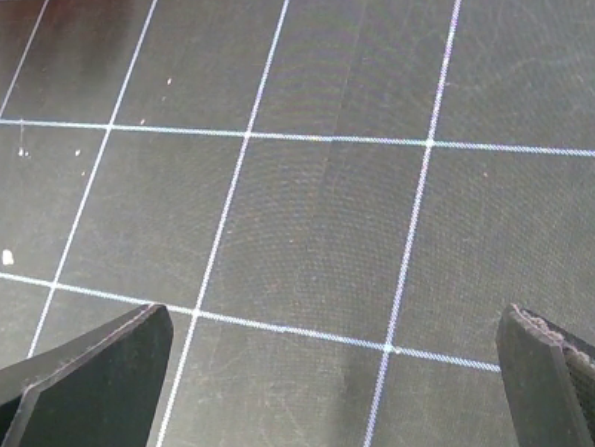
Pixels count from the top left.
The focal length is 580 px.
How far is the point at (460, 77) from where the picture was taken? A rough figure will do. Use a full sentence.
Looking through the camera, the point at (460, 77) is about 31 centimeters away.
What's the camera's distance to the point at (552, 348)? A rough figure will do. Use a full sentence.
From where the picture was taken, the point at (552, 348) is about 11 centimeters away.
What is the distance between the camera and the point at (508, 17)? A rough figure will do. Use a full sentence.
The range from the camera to the point at (508, 17) is 31 centimeters.
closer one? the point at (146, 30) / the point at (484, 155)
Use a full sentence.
Of the point at (484, 155) and the point at (146, 30), the one nearer the lens is the point at (484, 155).
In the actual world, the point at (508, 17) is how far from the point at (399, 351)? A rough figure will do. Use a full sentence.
The real-world distance between the point at (508, 17) and the point at (399, 351) is approximately 19 centimeters.
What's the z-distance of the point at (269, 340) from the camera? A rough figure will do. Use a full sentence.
Looking through the camera, the point at (269, 340) is about 30 centimeters away.
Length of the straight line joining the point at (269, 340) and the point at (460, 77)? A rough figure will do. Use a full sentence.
The vector from the point at (269, 340) to the point at (460, 77) has a length of 17 centimeters.
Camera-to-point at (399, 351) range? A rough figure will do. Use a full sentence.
The image puts the point at (399, 351) at a depth of 27 centimeters.
